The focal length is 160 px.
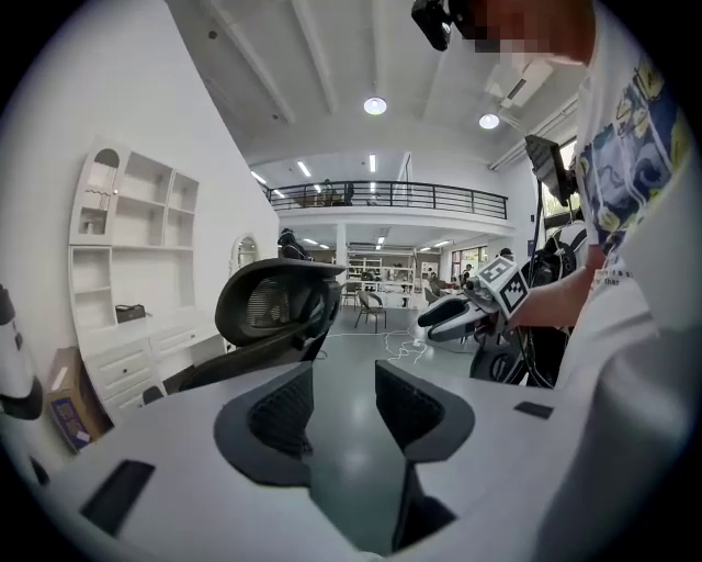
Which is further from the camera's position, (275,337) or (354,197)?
(354,197)

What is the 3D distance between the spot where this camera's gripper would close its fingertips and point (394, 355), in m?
2.053

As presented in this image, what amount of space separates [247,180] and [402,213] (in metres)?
3.664

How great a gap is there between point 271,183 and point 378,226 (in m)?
4.220

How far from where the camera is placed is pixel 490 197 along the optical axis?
3874 millimetres

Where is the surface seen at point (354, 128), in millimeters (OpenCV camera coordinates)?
(140, -4390, 3791)

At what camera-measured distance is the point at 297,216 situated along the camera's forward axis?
4.558 m

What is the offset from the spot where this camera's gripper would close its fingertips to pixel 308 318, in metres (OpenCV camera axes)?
(-0.091, 0.024, 0.214)

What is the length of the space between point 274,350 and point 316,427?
3.465 ft

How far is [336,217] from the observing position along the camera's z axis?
174.87 inches

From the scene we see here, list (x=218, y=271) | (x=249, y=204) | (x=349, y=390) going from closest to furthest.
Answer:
(x=349, y=390), (x=218, y=271), (x=249, y=204)

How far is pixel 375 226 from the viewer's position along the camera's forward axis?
4.670 meters

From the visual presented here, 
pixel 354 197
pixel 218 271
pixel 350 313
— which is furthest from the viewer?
pixel 354 197

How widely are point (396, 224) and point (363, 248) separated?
5.585 ft

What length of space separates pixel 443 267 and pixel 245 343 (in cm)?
698.1

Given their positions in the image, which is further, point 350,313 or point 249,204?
point 350,313

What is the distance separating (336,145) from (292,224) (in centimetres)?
274.8

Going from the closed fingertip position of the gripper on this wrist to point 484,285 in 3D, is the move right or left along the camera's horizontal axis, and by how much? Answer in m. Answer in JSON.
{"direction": "right", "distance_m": 0.224}

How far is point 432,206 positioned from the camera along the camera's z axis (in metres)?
4.213

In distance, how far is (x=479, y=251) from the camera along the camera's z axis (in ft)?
17.010

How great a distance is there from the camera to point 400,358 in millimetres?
1814

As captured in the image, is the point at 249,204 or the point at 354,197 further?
the point at 354,197

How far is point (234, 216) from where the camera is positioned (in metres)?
1.772

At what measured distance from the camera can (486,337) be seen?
0.239 m

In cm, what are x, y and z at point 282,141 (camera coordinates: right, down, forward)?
(-209.1, -433.1, 401.4)

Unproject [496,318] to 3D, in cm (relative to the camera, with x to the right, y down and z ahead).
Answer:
(23.9, 6.3, 21.5)

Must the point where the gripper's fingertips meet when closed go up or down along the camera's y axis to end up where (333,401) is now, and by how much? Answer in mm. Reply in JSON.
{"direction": "down", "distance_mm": 901}
